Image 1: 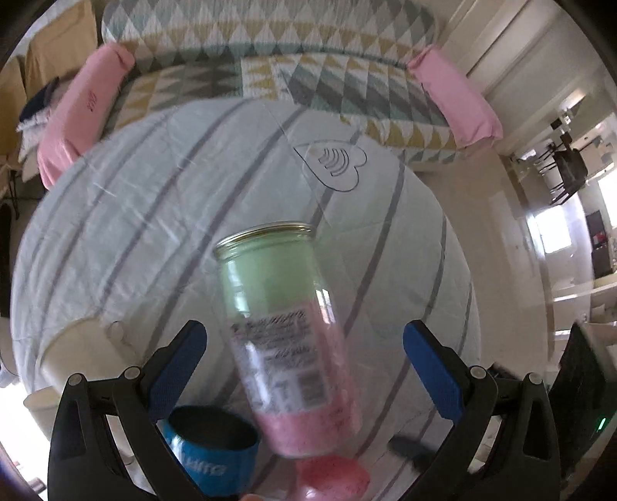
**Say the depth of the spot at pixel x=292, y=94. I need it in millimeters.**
662 millimeters.

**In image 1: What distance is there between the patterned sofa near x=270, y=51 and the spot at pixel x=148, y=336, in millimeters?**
1081 millimeters.

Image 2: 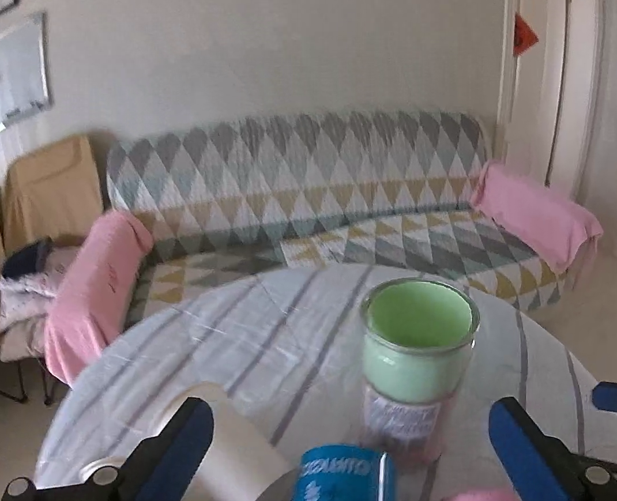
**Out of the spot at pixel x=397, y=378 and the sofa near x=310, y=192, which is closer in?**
The spot at pixel x=397, y=378.

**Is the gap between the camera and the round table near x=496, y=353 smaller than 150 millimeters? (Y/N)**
N.

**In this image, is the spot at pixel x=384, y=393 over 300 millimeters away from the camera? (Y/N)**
N.

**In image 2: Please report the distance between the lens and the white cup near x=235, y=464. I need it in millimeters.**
182 millimeters.

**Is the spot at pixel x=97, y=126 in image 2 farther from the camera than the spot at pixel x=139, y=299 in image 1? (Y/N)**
Y.

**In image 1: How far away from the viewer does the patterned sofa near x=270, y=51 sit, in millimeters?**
718 millimeters.

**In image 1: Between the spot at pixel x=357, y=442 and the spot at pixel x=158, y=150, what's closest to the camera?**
The spot at pixel x=357, y=442.

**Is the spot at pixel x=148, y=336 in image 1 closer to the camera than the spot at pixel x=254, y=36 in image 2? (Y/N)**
Y.

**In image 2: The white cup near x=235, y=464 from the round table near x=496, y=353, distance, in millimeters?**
263 millimeters.

